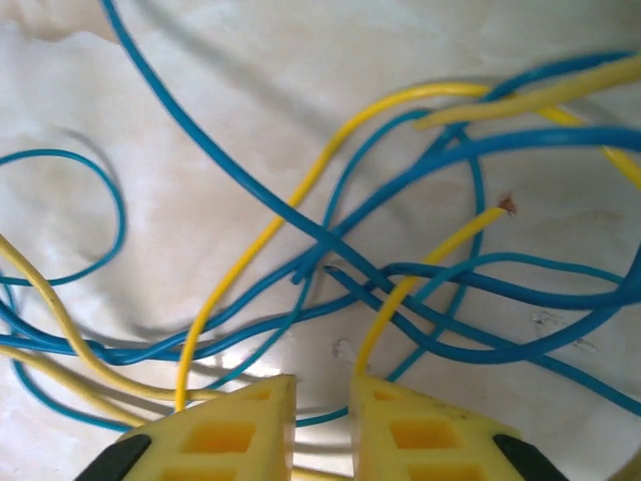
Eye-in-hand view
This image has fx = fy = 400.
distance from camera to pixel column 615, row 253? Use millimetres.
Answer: 91
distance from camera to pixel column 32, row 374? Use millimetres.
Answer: 128
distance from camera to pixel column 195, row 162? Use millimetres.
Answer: 110
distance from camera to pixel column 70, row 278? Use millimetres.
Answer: 121
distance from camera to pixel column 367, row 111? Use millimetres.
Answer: 99
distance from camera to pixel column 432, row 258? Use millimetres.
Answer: 99
